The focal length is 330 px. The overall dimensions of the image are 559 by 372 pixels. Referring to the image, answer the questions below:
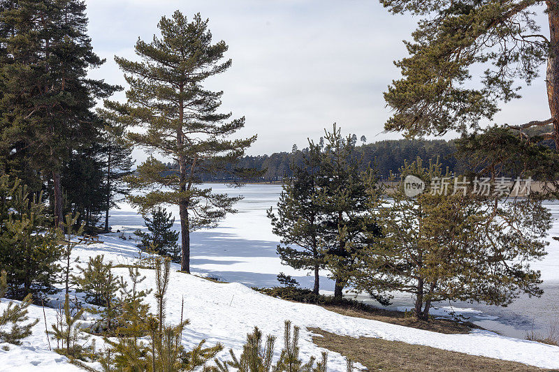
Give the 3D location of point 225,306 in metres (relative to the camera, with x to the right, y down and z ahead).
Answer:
(-1.70, 3.77, 10.49)

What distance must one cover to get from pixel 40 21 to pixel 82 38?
302 inches

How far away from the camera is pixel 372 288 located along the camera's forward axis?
1509cm

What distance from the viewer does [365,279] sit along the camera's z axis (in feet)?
48.9

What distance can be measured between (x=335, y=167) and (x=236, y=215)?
37988 mm

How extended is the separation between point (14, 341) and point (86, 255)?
13614 mm

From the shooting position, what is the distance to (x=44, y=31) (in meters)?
18.1

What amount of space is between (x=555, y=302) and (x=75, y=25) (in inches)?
1434

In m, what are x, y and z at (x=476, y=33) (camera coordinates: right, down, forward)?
(3.91, -3.03, 6.63)

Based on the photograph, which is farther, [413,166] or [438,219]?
[413,166]

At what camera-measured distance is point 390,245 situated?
14.3m

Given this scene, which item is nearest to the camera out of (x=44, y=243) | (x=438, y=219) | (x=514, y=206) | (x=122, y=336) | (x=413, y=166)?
(x=122, y=336)

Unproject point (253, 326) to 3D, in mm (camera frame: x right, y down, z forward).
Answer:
(-628, 3384, 8023)

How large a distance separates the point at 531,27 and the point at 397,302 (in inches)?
598

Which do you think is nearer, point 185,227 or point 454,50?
point 454,50

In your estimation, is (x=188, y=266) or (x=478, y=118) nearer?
(x=478, y=118)

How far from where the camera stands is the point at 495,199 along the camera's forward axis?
314 inches

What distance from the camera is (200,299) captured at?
35.9ft

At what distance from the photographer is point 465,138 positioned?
761 cm

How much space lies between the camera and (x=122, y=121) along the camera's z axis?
1652 cm

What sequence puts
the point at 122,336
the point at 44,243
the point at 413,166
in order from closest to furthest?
the point at 122,336, the point at 44,243, the point at 413,166

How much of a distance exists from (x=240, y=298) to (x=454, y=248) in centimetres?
746

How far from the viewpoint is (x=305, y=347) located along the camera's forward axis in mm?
6973
